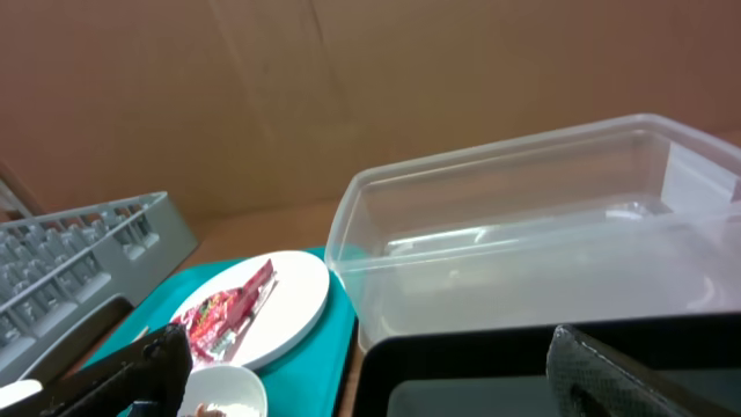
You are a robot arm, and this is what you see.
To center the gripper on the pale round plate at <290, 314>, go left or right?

Left

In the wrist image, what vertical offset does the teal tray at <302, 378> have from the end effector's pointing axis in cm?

Down: 20.2 cm

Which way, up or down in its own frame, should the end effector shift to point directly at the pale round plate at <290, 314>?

Down

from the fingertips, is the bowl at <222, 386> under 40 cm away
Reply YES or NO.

YES

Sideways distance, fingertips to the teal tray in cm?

Left: 5.8 cm

